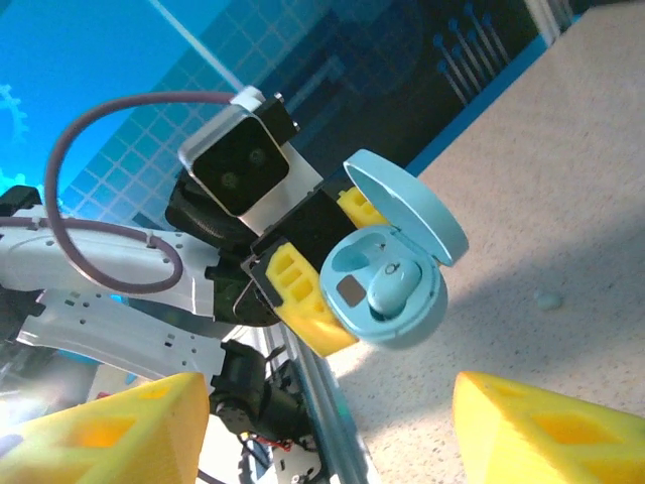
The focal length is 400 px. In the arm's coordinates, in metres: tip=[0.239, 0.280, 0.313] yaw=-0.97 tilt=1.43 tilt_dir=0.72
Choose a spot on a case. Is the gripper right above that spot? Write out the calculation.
Case: pixel (398, 313)
Going straight down, the gripper lands: below the picture
Error right in the picture ≈ 0.009 m
Error up in the picture ≈ 0.038 m
Picture right, in the arm's axes = (cos(yaw), sin(yaw)) = (cos(-0.97), sin(-0.97)) = (0.565, -0.825)
Picture up, in the arm's axes = (-sin(yaw), cos(yaw)) = (0.825, 0.565)
Move = error right · picture right + error up · picture up = 0.009 · (0.565, -0.825) + 0.038 · (0.825, 0.565) = (0.036, 0.014) m
Target = tip + move = (0.239, 0.280) + (0.036, 0.014) = (0.275, 0.294) m
Length of the move = √(0.036² + 0.014²) = 0.039 m
Lined up (within 0.02 m)? 0.039 ≥ 0.02, so no
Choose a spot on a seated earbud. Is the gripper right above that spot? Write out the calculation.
Seated earbud: pixel (391, 285)
Going straight down, the gripper lands: below the picture
Error right in the picture ≈ 0.012 m
Error up in the picture ≈ 0.045 m
Picture right, in the arm's axes = (cos(yaw), sin(yaw)) = (cos(-0.97), sin(-0.97)) = (0.565, -0.825)
Picture up, in the arm's axes = (-sin(yaw), cos(yaw)) = (0.825, 0.565)
Move = error right · picture right + error up · picture up = 0.012 · (0.565, -0.825) + 0.045 · (0.825, 0.565) = (0.044, 0.016) m
Target = tip + move = (0.239, 0.280) + (0.044, 0.016) = (0.283, 0.296) m
Length of the move = √(0.044² + 0.016²) = 0.047 m
Lined up (within 0.02 m)? 0.047 ≥ 0.02, so no
